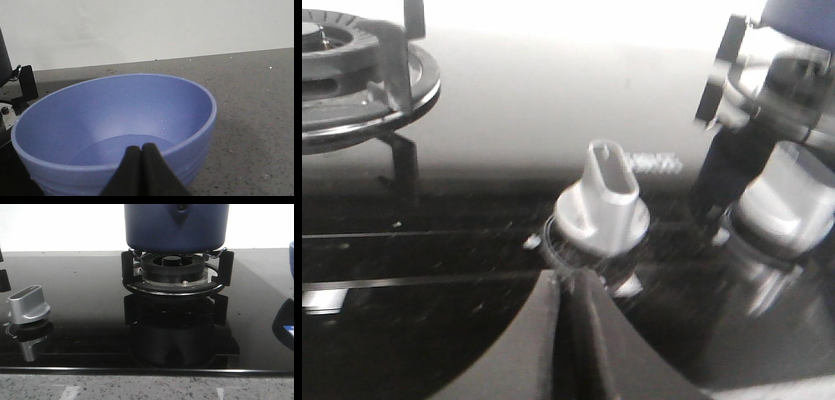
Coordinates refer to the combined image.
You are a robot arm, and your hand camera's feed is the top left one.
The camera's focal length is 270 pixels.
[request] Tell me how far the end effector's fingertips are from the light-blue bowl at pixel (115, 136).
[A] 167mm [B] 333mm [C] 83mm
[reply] [A] 167mm
